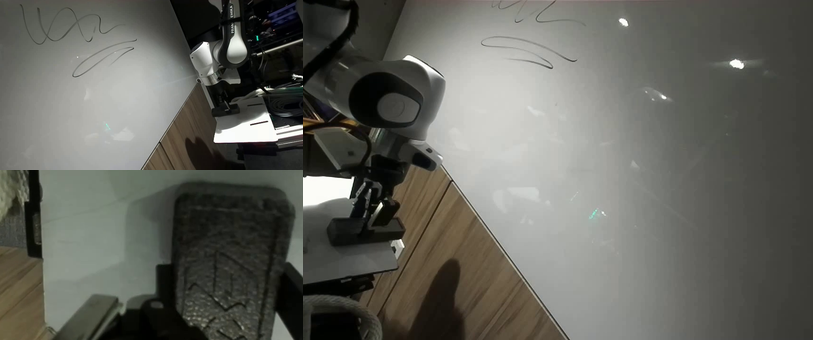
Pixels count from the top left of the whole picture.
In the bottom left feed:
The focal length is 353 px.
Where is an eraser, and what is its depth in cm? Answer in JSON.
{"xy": [229, 225], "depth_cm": 15.3}
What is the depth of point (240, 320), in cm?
16.5
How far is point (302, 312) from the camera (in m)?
0.137
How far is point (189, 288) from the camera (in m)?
0.162
